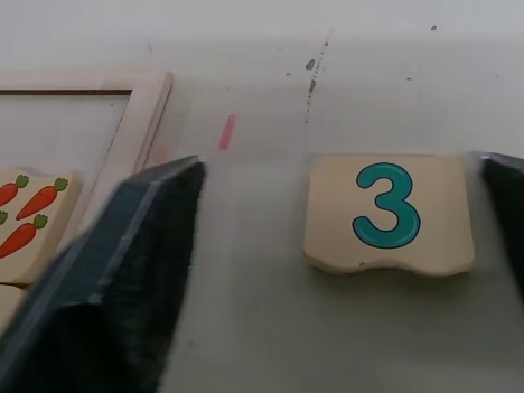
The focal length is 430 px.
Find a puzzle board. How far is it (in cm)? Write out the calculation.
Pixel: (383, 212)
Endpoints: (307, 215), (468, 215)
Size in pixels = 468 - 307 = 161 px
True size: about 3.6 cm
Depth = focal length * true size / size in pixels = 430 * 3.6 / 161 = 9.6 cm
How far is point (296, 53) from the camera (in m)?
0.134
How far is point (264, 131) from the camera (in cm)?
11.8
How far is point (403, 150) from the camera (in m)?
0.110
